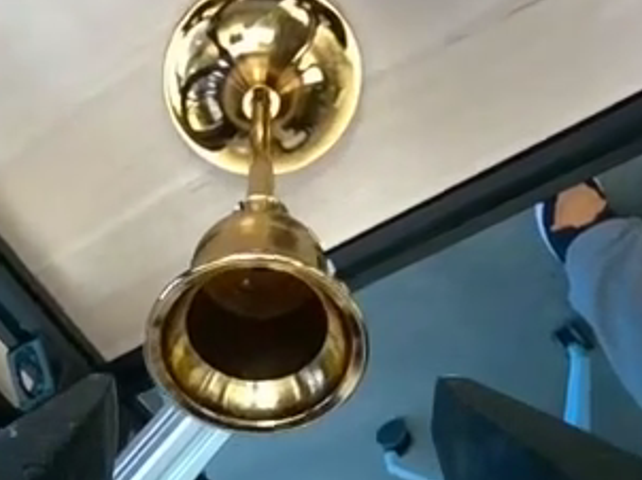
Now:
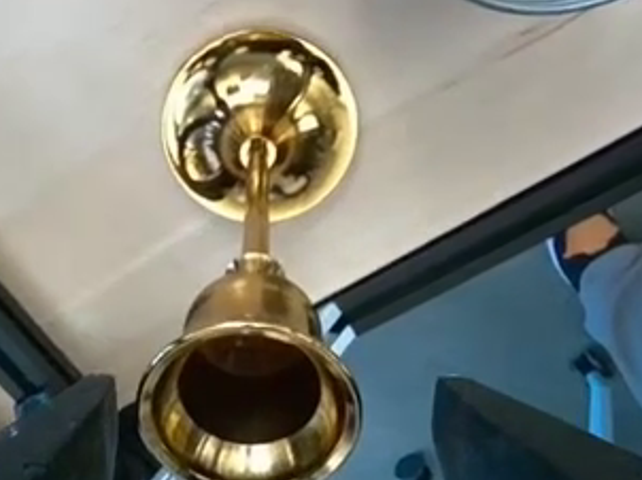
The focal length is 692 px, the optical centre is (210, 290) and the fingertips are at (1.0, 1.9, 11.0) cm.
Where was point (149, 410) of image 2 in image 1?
[158, 340]
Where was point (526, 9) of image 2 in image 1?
out of view
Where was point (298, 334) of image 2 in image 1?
[308, 267]
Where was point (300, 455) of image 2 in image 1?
[307, 390]
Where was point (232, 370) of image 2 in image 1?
[238, 311]
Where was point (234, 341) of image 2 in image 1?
[241, 279]
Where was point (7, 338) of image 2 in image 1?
[0, 284]
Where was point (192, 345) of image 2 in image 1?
[201, 277]
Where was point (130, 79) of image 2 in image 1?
[132, 23]
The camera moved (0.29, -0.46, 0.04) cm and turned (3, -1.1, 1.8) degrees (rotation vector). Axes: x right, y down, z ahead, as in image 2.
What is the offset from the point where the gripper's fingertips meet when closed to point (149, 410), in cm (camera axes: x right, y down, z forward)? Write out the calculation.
In image 1: (158, 340)
Lens distortion: small
With the camera's turn undone = (158, 340) rotated by (-3, 1.1, -1.8) degrees = (173, 378)
Disparity in y = 378 - 410 = -32 px
Pixels from centre = 378 - 290 = 88 px
Depth = (focal length · move down - pixels from centre · move ahead) / disparity = (692 · (-0.46) - 88 · 0.04) / (-32) = (-318.32 - 3.52) / (-32) = -321.84 / (-32) = 10.1 cm
Right of the camera = (x - centre x) · depth / focal length = (149 - 210) · 10.1 / 692 = -0.9 cm
Down from the camera = (y - centre y) · depth / focal length = (410 - 290) · 10.1 / 692 = 1.8 cm
Offset = (right, down, depth) - fingertips = (-0.9, 1.8, 10.1) - (1.0, 1.9, 11.0) = (-1.9, -0.1, -0.9) cm
Is that point where the fingertips would close? yes
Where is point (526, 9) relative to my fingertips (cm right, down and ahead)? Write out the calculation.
In image 1: out of view, so can't triangulate
Depth by eye ≈ 13.9 cm
Right of the camera = (x - centre x) · depth / focal length = (526 - 210) · 13.9 / 692 = 6.3 cm
Down from the camera = (y - centre y) · depth / focal length = (9 - 290) · 13.9 / 692 = -5.6 cm
Offset = (right, down, depth) - fingertips = (6.3, -5.6, 13.9) - (1.0, 1.9, 11.0) = (5.3, -7.5, 2.9) cm
Is that point where the fingertips would close? no
